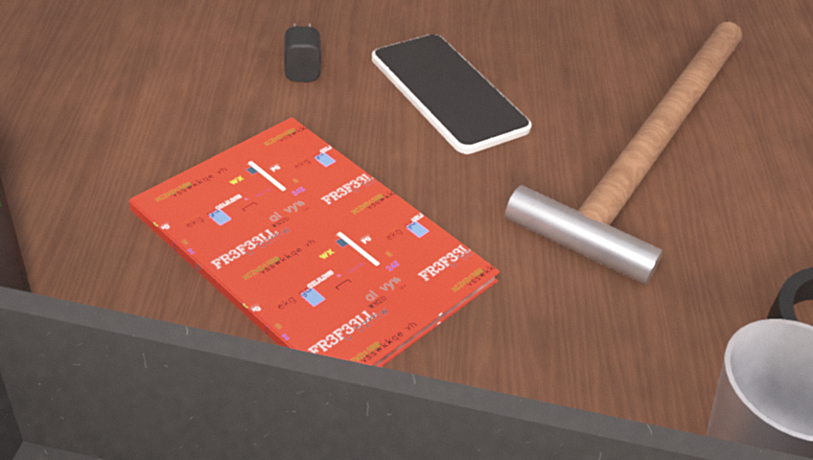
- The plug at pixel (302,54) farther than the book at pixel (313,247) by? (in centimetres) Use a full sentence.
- From the camera, the plug at pixel (302,54) is more distant than the book at pixel (313,247) by 12.8 cm.
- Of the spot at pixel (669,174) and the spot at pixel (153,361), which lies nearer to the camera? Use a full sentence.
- When the spot at pixel (669,174) and the spot at pixel (153,361) are compared by distance to the camera, the closer is the spot at pixel (153,361).
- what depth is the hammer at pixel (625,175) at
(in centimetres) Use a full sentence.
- The camera is separated from the hammer at pixel (625,175) by 72.4 cm.
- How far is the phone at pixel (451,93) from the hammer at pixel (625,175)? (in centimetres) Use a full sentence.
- Measured point to point, the phone at pixel (451,93) and the hammer at pixel (625,175) are 16.7 cm apart.
